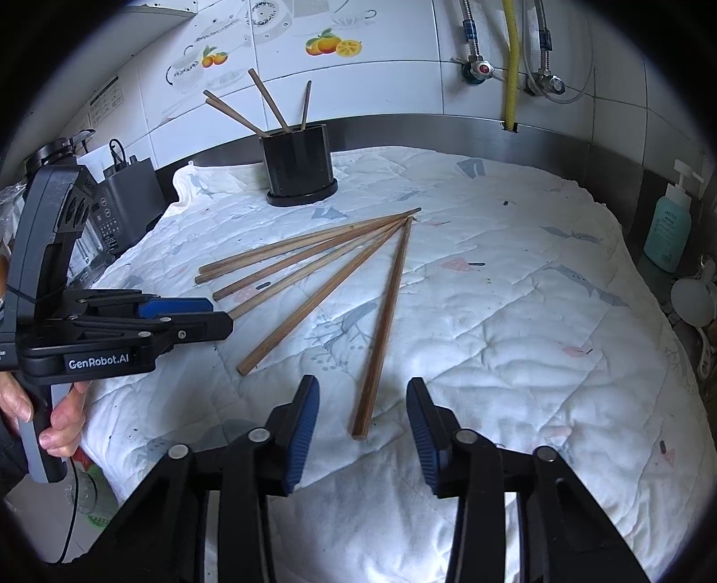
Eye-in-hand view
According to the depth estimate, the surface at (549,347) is 14.0 cm from the camera.
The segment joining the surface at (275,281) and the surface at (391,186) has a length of 26.1 cm.
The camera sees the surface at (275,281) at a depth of 22.8 cm.
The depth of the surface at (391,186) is 40.2 cm.
